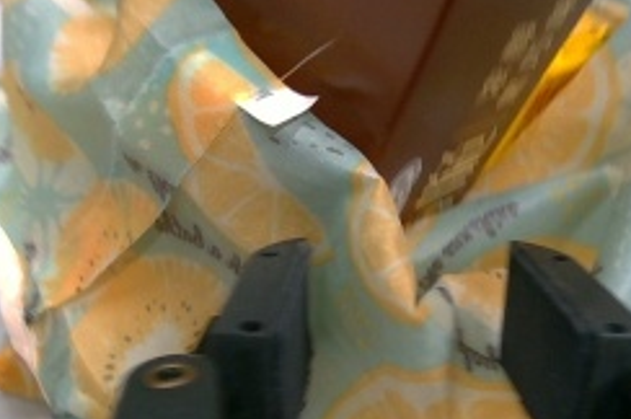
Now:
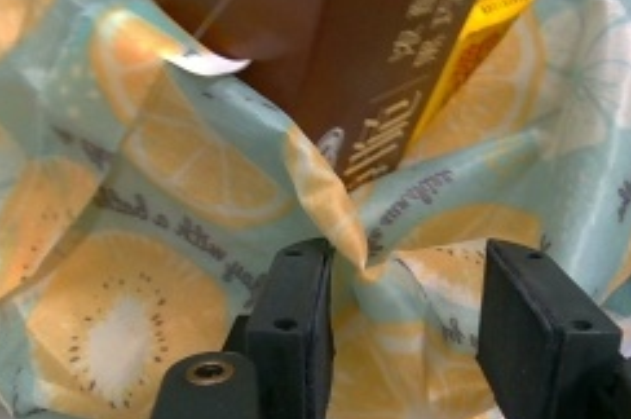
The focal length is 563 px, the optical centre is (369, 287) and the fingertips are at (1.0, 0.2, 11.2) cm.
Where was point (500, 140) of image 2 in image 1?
[570, 176]
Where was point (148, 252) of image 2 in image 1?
[196, 281]
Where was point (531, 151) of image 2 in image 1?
[601, 188]
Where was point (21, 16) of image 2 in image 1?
[108, 42]
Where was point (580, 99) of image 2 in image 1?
out of view
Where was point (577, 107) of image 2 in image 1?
out of view
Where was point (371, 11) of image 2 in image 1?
[468, 55]
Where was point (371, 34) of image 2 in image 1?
[464, 76]
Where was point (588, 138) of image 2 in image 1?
out of view
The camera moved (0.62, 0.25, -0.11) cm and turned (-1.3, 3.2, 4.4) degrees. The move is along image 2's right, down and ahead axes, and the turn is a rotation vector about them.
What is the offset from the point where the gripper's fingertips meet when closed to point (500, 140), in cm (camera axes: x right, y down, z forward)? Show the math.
Match in image 1: (570, 176)
Lens distortion: small
With the camera's turn undone = (570, 176) rotated by (1.3, -3.2, -4.4) degrees = (527, 151)
Shift in x = 527 - 500 = 27 px
Pixels from centre = 527 - 369 = 158 px
Depth = (focal length * move right - pixels from centre * move ahead) / shift = (563 * 0.62 - 158 * (-0.11)) / 27 = (349.06 - (-17.38)) / 27 = 366.44 / 27 = 13.6 cm
Right of the camera = (x - centre x) * depth / focal length = (500 - 369) * 13.6 / 563 = 3.2 cm
Down from the camera = (y - centre y) * depth / focal length = (140 - 287) * 13.6 / 563 = -3.6 cm
Offset = (right, down, depth) - fingertips = (3.2, -3.6, 13.6) - (1.0, 0.2, 11.2) = (2.2, -3.8, 2.4) cm
Between the fingers? no
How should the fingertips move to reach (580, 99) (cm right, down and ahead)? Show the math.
Match in image 1: out of view, so can't triangulate
Estimated depth ~ 12.8 cm
Right of the camera = (x - centre x) * depth / focal length = (580 - 369) * 12.8 / 563 = 4.8 cm
Down from the camera = (y - centre y) * depth / focal length = (99 - 287) * 12.8 / 563 = -4.3 cm
Offset = (right, down, depth) - fingertips = (4.8, -4.3, 12.8) - (1.0, 0.2, 11.2) = (3.8, -4.5, 1.6) cm
Between the fingers? no
